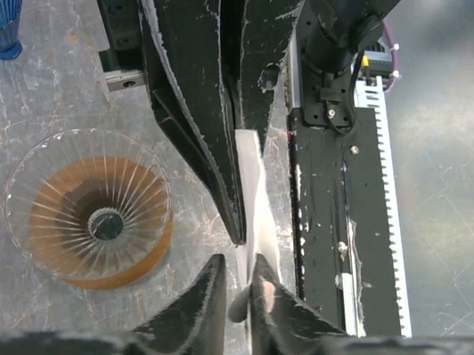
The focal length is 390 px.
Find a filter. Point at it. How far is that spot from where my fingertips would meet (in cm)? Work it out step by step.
Where the fingertips would meet: pixel (236, 262), depth ≈ 14.9 cm
Filter: pixel (86, 206), depth ≈ 28.0 cm
Ahead = object depth − fingertip depth = 28.0 − 14.9 = 13.1 cm
Right of the fingertips ≈ -11.0 cm
Down from the fingertips ≈ -2.4 cm
Distance = √(ahead² + right² + down²) = √(13.1² + (-11.0)² + (-2.4)²) = 17.3 cm
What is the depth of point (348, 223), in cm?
46.1
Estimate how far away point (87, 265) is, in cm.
25.6
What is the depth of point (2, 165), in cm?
41.5
